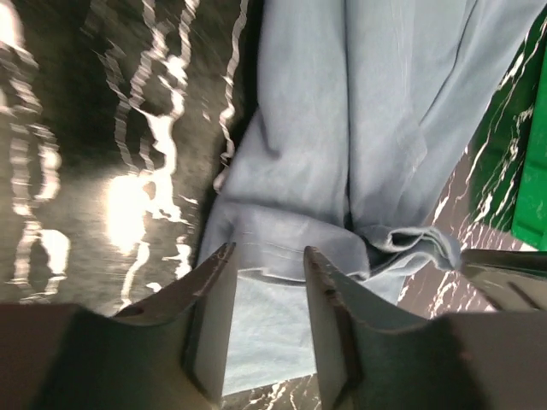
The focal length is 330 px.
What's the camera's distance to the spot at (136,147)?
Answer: 167 millimeters
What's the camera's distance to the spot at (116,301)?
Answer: 201 millimeters
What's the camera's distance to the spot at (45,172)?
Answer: 150 millimeters
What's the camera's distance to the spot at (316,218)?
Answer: 245 millimeters
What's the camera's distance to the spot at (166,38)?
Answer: 153 millimeters
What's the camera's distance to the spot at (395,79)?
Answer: 221 millimeters
